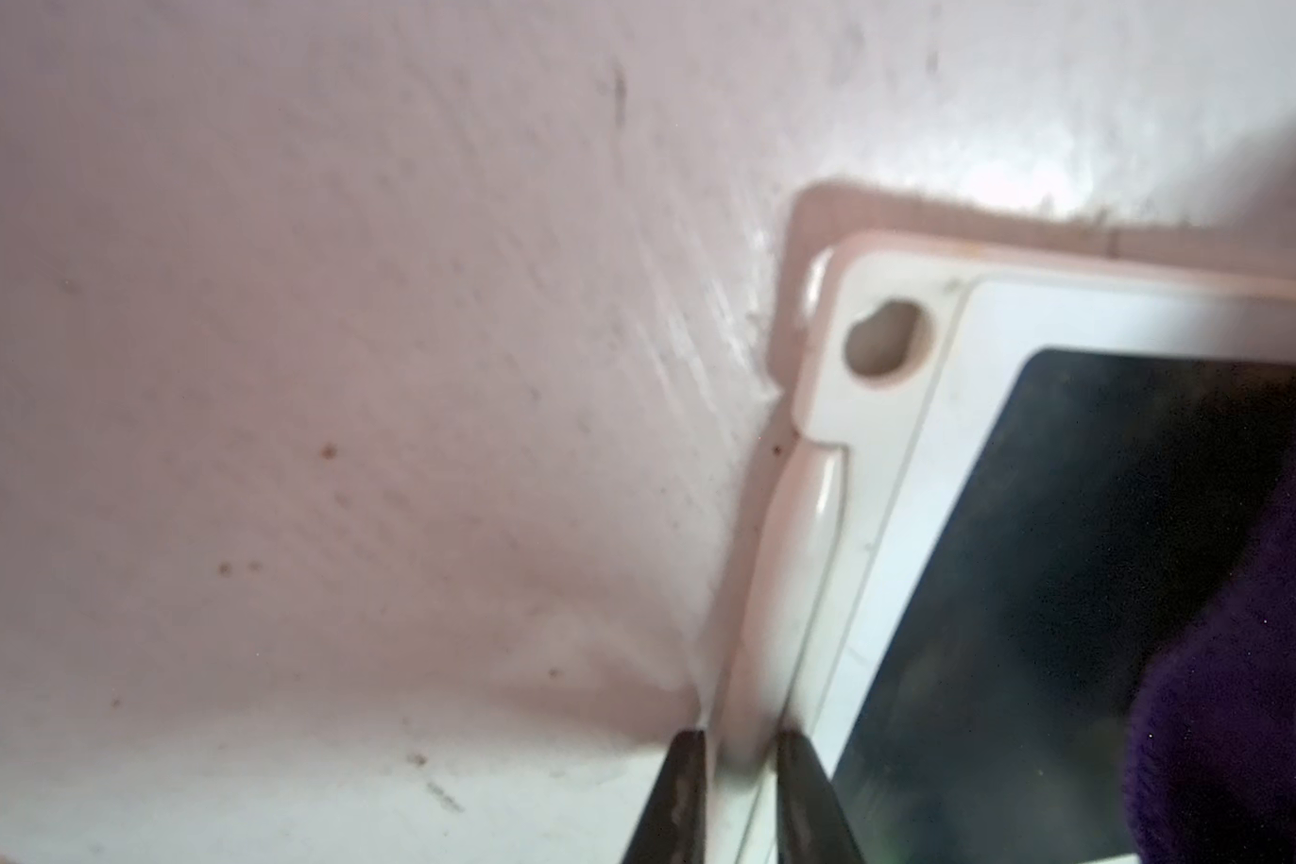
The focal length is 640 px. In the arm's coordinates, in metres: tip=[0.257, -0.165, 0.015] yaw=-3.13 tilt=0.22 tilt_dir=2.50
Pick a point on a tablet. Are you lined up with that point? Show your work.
Tablet: at (1050, 590)
Spot straight below the gripper: (731, 763)
Error right in the picture ≈ 0.046 m
Error up in the picture ≈ 0.025 m
Picture right, in the arm's axes = (cos(yaw), sin(yaw)) = (cos(-3.13), sin(-3.13)) = (-1.000, -0.012)
Picture up, in the arm's axes = (-sin(yaw), cos(yaw)) = (0.012, -1.000)
Move = error right · picture right + error up · picture up = 0.046 · (-1.000, -0.012) + 0.025 · (0.012, -1.000) = (-0.046, -0.026) m
New position = tip + move = (0.257, -0.165) + (-0.046, -0.026) = (0.211, -0.191) m
Distance to move = √((-0.046)² + (-0.026)²) = 0.053 m
Lined up (within 0.02 m)? 0.053 ≥ 0.02, so no
